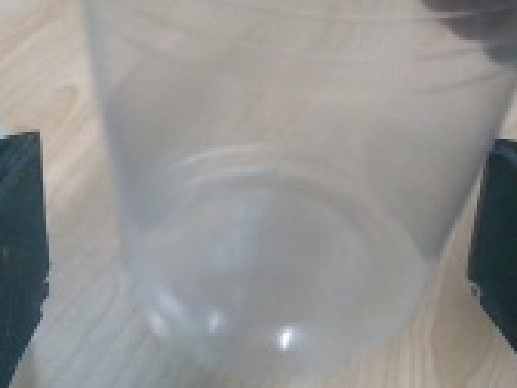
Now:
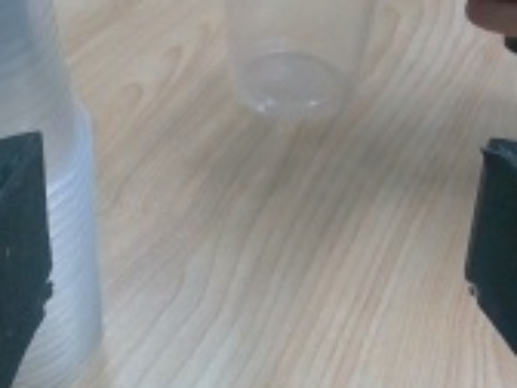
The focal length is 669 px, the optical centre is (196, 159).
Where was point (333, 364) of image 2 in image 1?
[271, 372]
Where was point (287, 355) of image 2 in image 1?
[224, 365]
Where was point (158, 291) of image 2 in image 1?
[91, 303]
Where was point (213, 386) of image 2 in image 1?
out of view
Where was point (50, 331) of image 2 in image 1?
out of view
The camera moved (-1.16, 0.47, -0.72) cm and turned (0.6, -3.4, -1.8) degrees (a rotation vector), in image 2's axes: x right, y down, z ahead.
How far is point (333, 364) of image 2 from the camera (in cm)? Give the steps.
Same point in image 1: (271, 372)
Lens distortion: small
Without the rotation = (271, 372) rotated by (-0.6, 3.4, 1.8) degrees = (305, 384)
Shift in x = 305 - 333 = -28 px
Pixels from centre = 305 - 196 = 109 px
Depth = (focal length * move right - pixels from centre * move ahead) / shift = (669 * (-1.16) - 109 * (-0.72)) / (-28) = (-776.04 - (-78.48)) / (-28) = -697.56 / (-28) = 24.9 cm
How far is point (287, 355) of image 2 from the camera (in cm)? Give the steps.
Same point in image 1: (224, 365)
Lens distortion: small
Without the rotation = (224, 365) rotated by (-0.6, 3.4, 1.8) degrees = (257, 375)
Shift in x = 257 - 287 = -30 px
Pixels from centre = 257 - 196 = 61 px
Depth = (focal length * move right - pixels from centre * move ahead) / shift = (669 * (-1.16) - 61 * (-0.72)) / (-30) = (-776.04 - (-43.92)) / (-30) = -732.12 / (-30) = 24.4 cm
